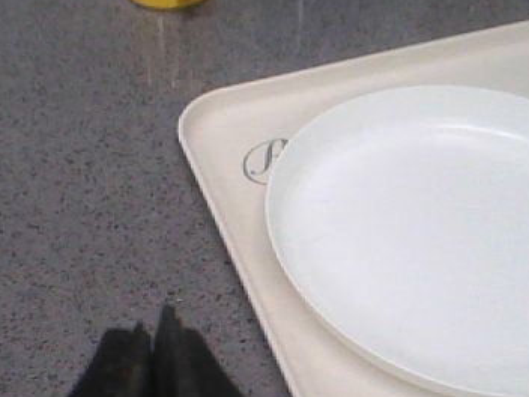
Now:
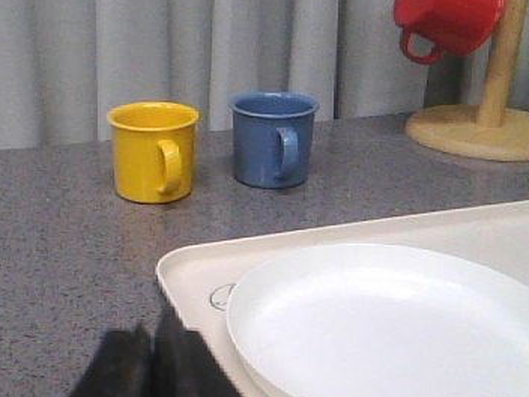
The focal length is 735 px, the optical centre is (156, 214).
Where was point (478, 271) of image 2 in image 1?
out of view
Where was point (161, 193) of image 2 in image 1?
out of view
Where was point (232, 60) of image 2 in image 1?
out of view
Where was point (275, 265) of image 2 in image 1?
[323, 120]
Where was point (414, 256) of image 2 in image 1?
[495, 100]
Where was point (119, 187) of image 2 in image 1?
out of view
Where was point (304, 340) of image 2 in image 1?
[356, 227]
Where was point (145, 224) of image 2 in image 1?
[160, 44]
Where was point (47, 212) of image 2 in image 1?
[41, 27]
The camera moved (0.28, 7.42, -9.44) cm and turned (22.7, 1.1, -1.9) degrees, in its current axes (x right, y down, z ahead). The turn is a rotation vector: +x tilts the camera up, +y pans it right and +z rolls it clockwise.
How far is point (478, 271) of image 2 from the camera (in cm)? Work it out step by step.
Same point in image 1: out of view, so can't triangulate
Estimated depth ~ 45.4 cm
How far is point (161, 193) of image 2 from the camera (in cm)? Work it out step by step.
Same point in image 1: out of view, so can't triangulate
Estimated depth ~ 61.1 cm
